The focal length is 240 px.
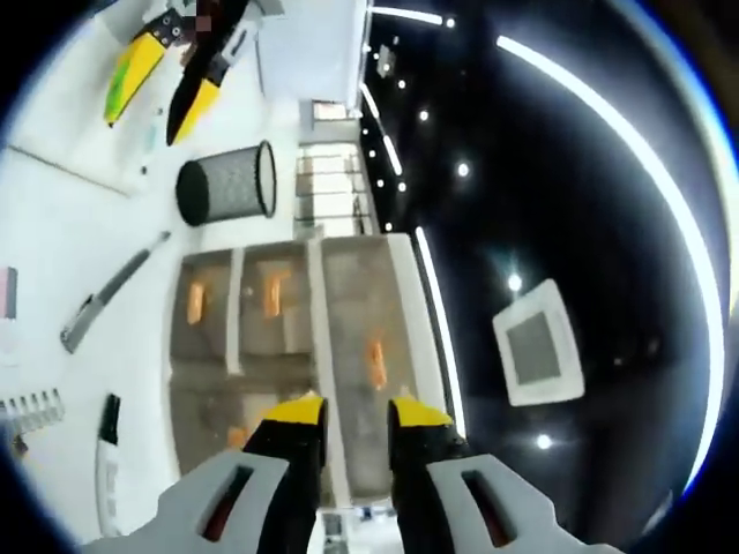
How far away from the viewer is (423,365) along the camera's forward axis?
0.174 metres

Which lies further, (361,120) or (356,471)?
(361,120)

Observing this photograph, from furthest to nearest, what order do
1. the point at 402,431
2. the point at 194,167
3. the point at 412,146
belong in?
the point at 412,146 → the point at 194,167 → the point at 402,431

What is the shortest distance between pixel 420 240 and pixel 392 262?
3.992 metres

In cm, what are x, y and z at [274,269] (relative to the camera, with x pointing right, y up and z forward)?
(-7.3, 1.4, 19.6)

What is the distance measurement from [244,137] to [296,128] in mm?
1128

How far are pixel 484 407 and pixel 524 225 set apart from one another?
7.302 feet

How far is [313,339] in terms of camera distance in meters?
0.175

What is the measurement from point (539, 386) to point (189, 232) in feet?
7.590

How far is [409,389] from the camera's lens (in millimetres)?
167

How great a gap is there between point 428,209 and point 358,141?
3362mm

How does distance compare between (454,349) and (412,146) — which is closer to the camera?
(454,349)

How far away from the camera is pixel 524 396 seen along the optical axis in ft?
5.555

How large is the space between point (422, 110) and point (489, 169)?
1.971 m

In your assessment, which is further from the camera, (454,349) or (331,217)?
(331,217)

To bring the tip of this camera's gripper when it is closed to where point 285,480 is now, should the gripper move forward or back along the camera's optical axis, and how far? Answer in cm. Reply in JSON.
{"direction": "back", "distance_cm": 7.9}

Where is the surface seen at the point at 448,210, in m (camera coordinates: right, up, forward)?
(1.198, 1.043, 3.143)

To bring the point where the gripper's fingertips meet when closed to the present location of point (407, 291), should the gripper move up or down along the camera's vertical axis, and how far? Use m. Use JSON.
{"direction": "up", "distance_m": 0.051}

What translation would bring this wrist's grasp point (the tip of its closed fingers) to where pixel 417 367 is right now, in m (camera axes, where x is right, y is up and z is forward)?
(0.030, -0.006, 0.046)

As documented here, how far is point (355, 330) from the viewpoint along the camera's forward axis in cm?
18.3

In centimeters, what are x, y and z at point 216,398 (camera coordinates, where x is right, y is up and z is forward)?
(-10.8, -8.4, 14.5)

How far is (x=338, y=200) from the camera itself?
18.385ft

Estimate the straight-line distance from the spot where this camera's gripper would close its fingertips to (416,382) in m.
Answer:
0.053

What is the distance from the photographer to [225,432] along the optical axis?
0.446 ft

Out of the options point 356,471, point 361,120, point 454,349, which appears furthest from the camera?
point 361,120

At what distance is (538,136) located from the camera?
1460mm

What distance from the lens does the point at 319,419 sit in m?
0.083
